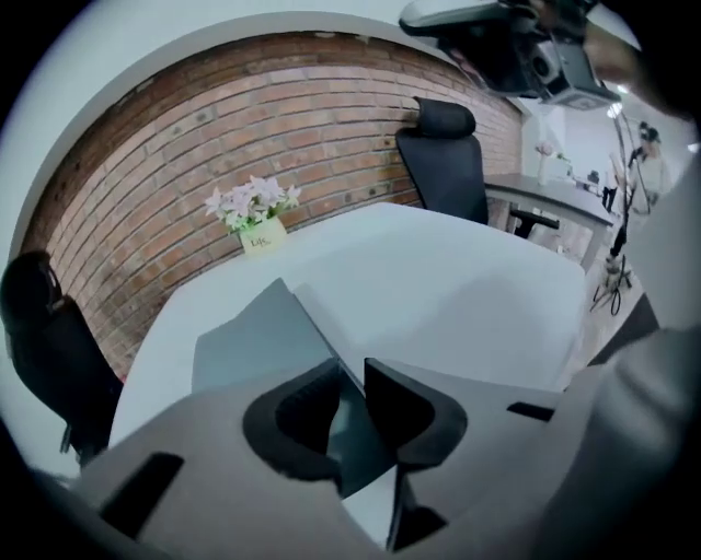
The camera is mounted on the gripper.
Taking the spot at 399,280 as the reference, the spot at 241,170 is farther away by 18.2 cm.
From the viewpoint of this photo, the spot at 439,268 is 21.1 cm away.
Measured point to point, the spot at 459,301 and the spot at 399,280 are 7.9 cm apart.
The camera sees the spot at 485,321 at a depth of 13.4 cm.
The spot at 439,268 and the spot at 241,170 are 58.8 cm apart.
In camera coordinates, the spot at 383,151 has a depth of 54.8 cm.
